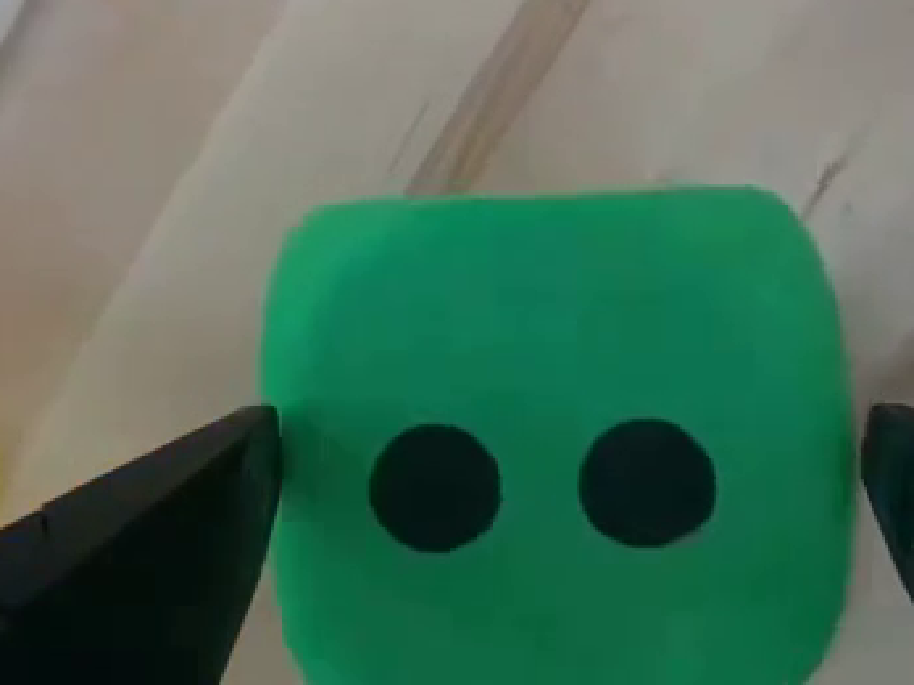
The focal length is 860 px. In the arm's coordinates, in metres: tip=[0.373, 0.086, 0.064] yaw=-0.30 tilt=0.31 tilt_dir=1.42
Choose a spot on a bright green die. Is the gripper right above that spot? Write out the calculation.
Bright green die: at (559, 393)
Going straight down, the gripper lands at: (578, 435)
Error right in the picture ~ -0.003 m
Error up in the picture ~ 0.005 m
Picture right, in the arm's axes = (cos(yaw), sin(yaw)) = (cos(-0.30), sin(-0.30)) = (0.955, -0.296)
Picture up, in the arm's axes = (-sin(yaw), cos(yaw)) = (0.296, 0.955)
Move = error right * picture right + error up * picture up = -0.003 * (0.955, -0.296) + 0.005 * (0.296, 0.955) = (-0.001, 0.006) m
Target = tip + move = (0.373, 0.086) + (-0.001, 0.006) = (0.372, 0.092) m
Distance to move = sqrt((-0.001)**2 + 0.006**2) = 0.006 m
Lined up (within 0.02 m)? 0.006 < 0.02, so yes
